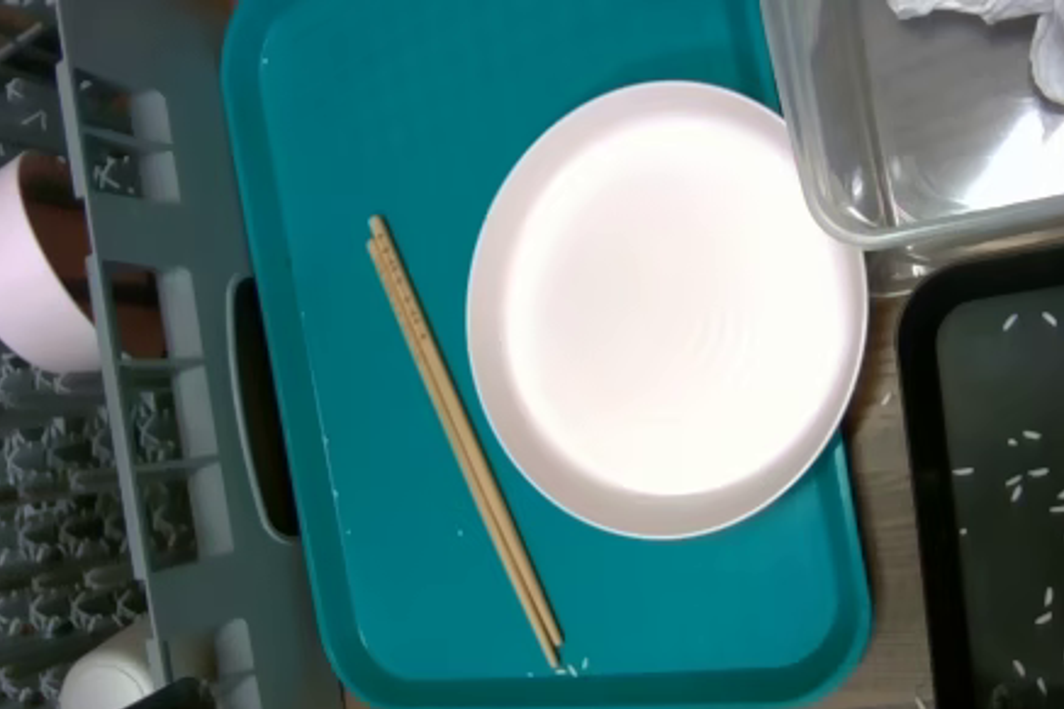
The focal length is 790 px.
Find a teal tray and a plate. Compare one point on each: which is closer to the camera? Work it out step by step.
Teal tray: at (395, 96), depth: about 41.0 cm
Plate: at (670, 300), depth: about 34.7 cm
Compare the depths: 34.7 < 41.0
Closer to the camera: plate
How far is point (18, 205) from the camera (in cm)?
36.5
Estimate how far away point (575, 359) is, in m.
0.370
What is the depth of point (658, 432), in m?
0.354
